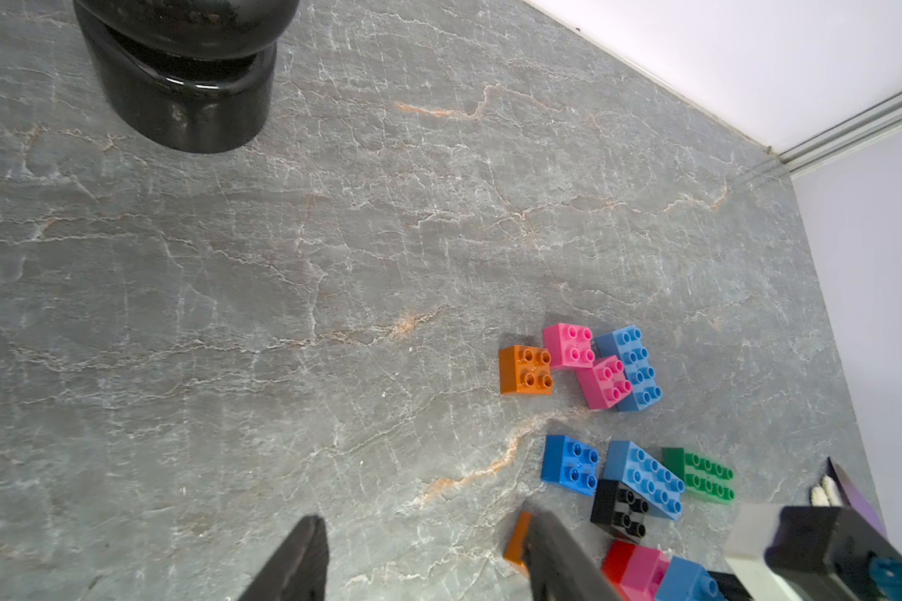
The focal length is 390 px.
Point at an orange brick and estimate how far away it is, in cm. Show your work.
Pixel: (526, 373)
Endpoints: (500, 370), (550, 370)
Apparent size = 550 − 500 = 50 px
Actual size ≈ 3.7 cm
Depth = focal length × actual size / apparent size = 390 × 3.7 / 50 = 28.9 cm
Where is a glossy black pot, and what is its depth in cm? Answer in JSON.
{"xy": [180, 30], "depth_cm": 16.2}
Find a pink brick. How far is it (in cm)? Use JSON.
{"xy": [565, 339], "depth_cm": 30.8}
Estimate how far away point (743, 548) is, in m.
0.16
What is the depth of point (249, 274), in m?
0.23
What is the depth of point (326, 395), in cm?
23.6
